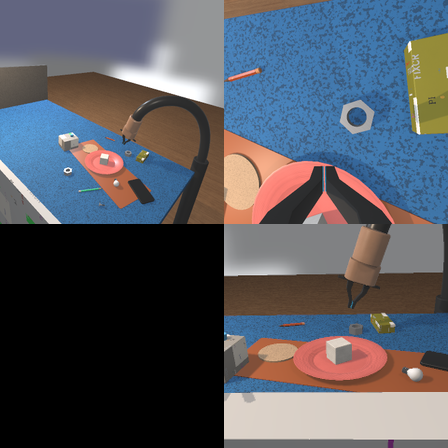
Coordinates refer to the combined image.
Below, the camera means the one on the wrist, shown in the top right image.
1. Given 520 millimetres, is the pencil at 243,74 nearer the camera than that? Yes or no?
Yes
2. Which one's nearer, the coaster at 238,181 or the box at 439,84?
The box
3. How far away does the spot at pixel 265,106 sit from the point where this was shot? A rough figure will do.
About 235 millimetres
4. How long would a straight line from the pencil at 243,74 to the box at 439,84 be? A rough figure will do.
About 275 millimetres
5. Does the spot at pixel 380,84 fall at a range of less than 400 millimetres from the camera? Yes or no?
Yes
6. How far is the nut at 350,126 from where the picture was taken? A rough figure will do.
About 185 millimetres
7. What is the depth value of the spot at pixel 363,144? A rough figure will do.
About 202 millimetres
